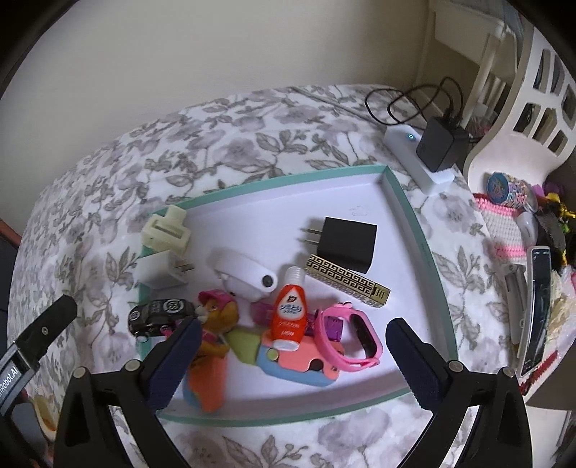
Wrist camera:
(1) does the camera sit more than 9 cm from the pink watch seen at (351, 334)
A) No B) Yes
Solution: B
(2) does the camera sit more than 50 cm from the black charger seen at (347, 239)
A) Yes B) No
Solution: B
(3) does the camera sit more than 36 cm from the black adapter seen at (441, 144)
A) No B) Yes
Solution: A
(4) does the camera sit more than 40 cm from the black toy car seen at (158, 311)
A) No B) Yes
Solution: A
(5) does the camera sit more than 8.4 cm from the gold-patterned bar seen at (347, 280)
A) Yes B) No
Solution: A
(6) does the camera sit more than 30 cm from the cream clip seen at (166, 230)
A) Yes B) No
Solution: B
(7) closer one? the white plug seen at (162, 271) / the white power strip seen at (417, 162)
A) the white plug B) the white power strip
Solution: A
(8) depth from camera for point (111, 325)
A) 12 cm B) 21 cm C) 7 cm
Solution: B
